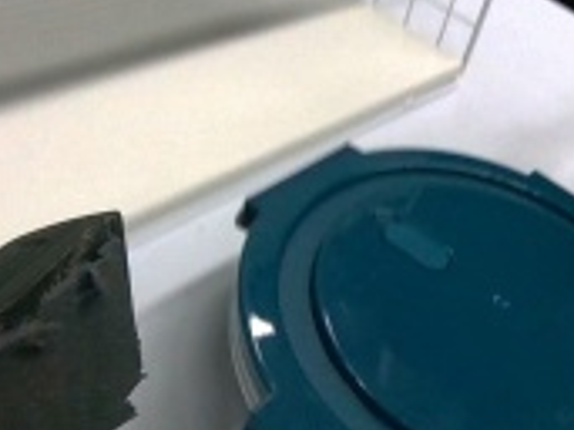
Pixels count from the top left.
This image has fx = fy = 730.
Compare the depth of point (125, 314) and point (240, 109). Which is farther?

point (240, 109)

the depth at point (374, 179), in mm? Number only.

240

From the camera, how far is point (85, 361), in mm? Number only.

84

Along the viewing direction, how far away is point (508, 287), in mm? Number only.

209

How far back from the lens is point (15, 25), in mm? Number only.

360

Report the depth value at point (495, 25). Give it in mm. Number only.

508

